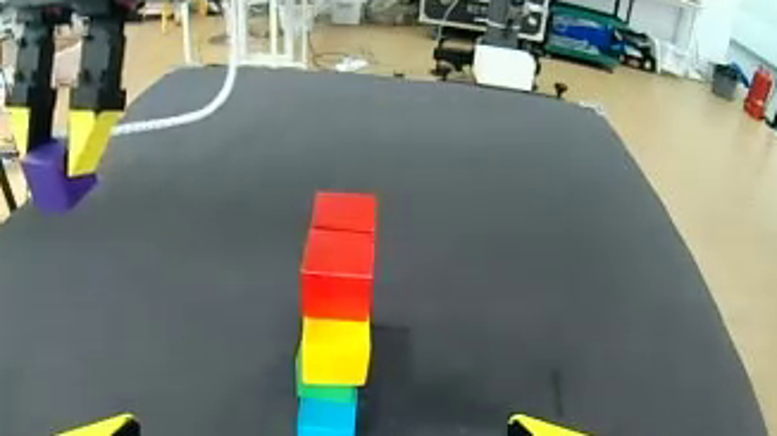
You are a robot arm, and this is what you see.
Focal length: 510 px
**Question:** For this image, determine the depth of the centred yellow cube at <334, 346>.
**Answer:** Around 23cm.

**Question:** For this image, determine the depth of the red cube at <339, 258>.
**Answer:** Around 22cm.

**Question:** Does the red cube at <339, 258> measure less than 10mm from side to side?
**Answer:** No.

